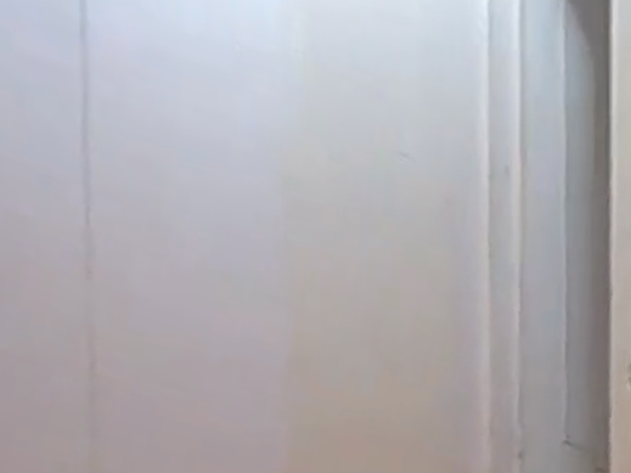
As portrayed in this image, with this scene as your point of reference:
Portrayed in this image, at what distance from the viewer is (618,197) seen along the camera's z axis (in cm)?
168.3

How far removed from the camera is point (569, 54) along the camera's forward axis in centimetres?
225.0

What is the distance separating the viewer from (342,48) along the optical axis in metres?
2.33

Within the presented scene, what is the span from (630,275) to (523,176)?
671 millimetres

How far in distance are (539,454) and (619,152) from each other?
89.3cm

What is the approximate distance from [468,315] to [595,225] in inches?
15.94

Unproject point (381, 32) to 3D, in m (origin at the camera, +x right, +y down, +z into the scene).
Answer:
(0.174, -0.524, 2.336)

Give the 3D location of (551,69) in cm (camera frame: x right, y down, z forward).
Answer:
(60.5, -43.0, 226.3)

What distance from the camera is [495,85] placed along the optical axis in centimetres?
228.4

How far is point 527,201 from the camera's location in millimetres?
2263

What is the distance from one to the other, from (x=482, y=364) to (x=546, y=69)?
0.78 meters

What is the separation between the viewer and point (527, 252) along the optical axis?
226.1 cm

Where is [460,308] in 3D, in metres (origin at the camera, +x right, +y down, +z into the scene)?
(0.376, 0.186, 2.300)

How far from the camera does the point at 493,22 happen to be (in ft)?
7.47

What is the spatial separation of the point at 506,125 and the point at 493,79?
123mm

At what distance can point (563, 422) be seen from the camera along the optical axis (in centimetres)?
220.9

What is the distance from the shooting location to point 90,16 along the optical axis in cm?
209.1

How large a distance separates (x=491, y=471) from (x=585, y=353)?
0.39 meters
